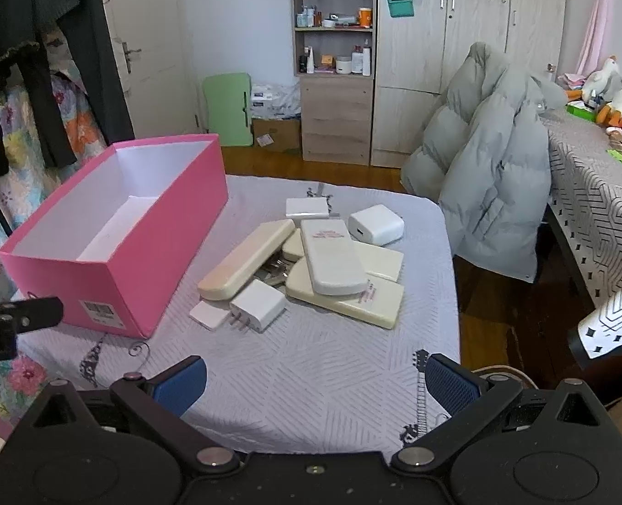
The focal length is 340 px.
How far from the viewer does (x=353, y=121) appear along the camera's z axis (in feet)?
6.818

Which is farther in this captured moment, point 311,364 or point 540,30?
point 540,30

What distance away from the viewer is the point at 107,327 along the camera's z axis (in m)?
0.318

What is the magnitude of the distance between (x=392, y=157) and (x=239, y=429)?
2.158 metres

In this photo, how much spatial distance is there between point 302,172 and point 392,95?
76.3 centimetres

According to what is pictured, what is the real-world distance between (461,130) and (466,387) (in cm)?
102.1

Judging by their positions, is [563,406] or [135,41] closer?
[563,406]

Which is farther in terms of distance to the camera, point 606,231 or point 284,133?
point 284,133

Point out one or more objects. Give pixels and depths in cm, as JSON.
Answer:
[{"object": "piled chargers", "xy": [314, 265], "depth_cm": 35.5}, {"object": "desk", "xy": [319, 375], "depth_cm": 29.6}]

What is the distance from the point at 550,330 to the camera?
80.5cm

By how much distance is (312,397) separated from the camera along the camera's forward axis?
0.278 meters

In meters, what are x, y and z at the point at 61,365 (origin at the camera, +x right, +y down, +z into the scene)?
(-0.291, 0.124, 0.302)

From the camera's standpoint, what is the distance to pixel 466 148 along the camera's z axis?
0.790 m

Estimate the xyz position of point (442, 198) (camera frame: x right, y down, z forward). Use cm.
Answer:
(35.3, -15.0, 86.4)

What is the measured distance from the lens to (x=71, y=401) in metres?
0.063

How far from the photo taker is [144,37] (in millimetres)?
1607

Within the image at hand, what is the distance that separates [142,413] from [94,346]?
32.8 centimetres

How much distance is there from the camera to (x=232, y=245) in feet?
1.463
